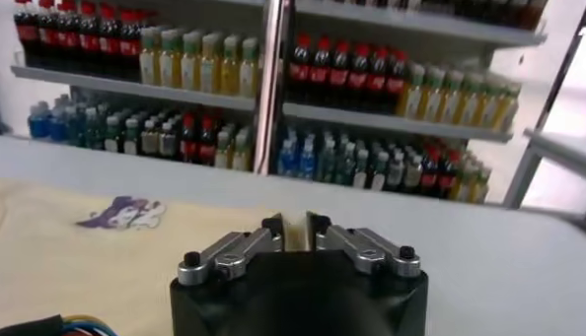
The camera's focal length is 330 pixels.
The depth at the T-shirt @ (70, 254) is 26.3 cm.
As the crow flies, the T-shirt @ (70, 254) to the point at (237, 229) is 13.7 cm.
The 3D distance between the point at (203, 47) and the point at (557, 279) comes to 118.4 cm.
Between the point at (544, 150) and the point at (430, 328), the one that lies farther from the camera is the point at (544, 150).
The depth at the point at (203, 47) is 119.0 cm.
A straight line from the point at (430, 328) to the point at (258, 17) would be 143.1 cm long.
From the viewpoint of this photo, the point at (557, 279) is 31.7 cm away.
Between the point at (237, 229) and the point at (391, 209), the nearer to the camera turns out to be the point at (237, 229).
